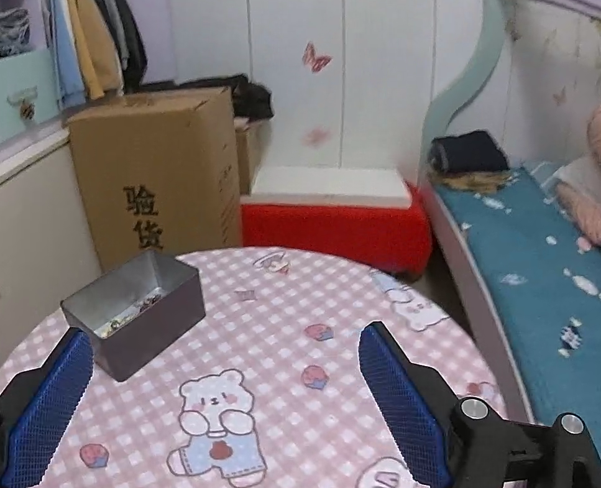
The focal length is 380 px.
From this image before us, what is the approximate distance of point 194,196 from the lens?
1062 mm

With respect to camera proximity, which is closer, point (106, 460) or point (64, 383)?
point (64, 383)

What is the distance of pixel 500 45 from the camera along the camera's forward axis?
4.512 feet

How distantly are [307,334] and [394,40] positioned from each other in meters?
1.448

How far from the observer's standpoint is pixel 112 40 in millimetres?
1123

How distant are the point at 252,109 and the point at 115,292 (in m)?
1.152

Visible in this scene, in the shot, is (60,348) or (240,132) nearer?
(60,348)

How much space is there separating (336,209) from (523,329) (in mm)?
861

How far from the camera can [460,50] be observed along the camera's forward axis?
4.708 feet

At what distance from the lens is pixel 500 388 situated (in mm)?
811

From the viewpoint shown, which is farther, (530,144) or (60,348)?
(530,144)

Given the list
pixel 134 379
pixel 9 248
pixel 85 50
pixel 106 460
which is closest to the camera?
pixel 106 460

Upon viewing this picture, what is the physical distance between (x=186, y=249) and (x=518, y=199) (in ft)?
4.315

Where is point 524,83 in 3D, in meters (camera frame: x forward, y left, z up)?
(1.471, -1.097, 0.717)

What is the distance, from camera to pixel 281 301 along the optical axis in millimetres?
487

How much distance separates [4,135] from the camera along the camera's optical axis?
807 millimetres

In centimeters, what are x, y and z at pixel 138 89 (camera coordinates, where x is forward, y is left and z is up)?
(142.7, 66.5, 66.2)

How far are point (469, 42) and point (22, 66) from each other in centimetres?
172.4

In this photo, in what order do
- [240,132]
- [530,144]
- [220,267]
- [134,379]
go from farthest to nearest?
1. [530,144]
2. [240,132]
3. [220,267]
4. [134,379]

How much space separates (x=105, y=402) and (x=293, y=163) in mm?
1542

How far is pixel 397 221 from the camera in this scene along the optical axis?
1.488 metres

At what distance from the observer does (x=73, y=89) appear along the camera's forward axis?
101.1 cm

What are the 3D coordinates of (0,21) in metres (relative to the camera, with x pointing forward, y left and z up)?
(0.745, 0.866, 0.689)
